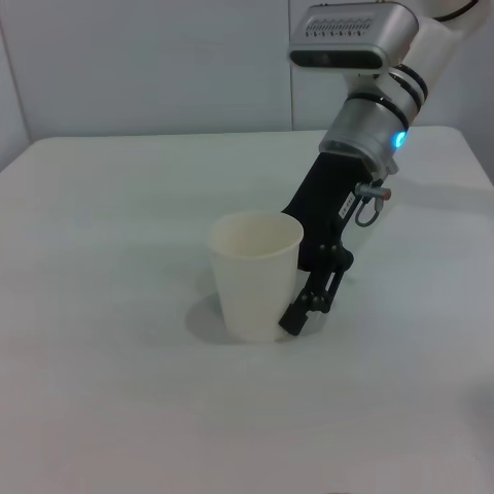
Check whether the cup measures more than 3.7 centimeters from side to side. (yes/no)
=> Yes
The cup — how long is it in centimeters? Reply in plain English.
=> I'd put the cup at 9.8 centimeters.
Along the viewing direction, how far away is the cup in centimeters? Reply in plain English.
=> Roughly 46.5 centimeters.
